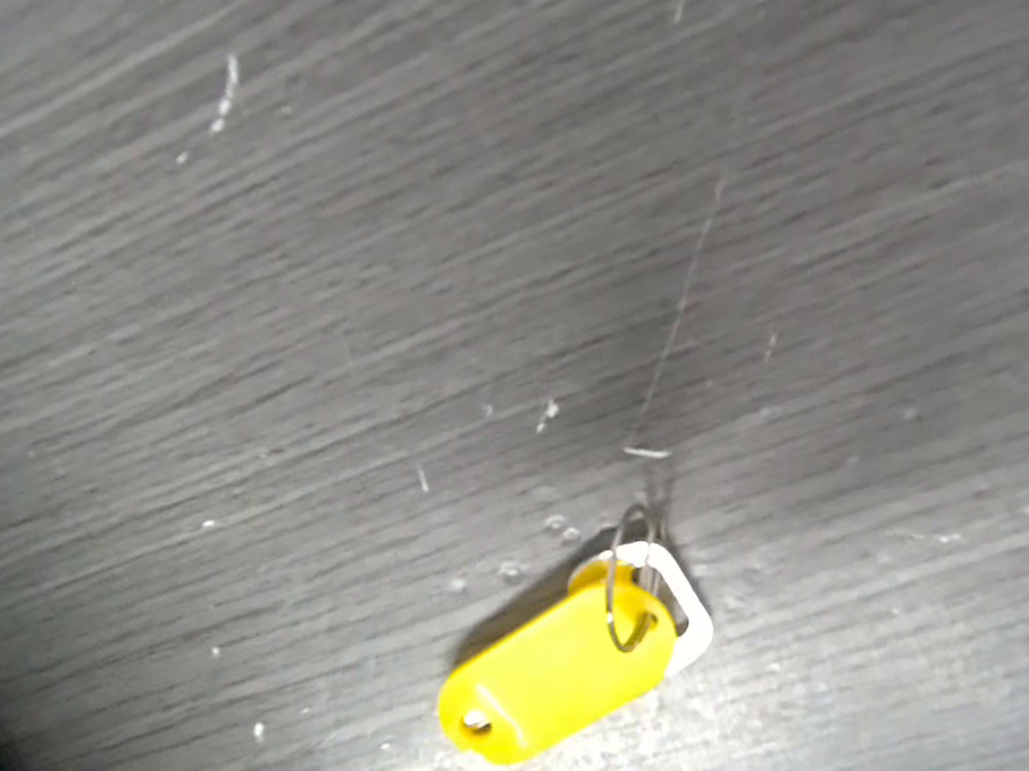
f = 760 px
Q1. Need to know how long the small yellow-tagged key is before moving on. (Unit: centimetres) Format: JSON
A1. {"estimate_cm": 5.2}

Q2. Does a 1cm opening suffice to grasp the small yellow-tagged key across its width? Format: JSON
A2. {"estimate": false}

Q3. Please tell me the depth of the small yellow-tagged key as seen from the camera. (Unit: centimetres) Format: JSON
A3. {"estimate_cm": 13.3}

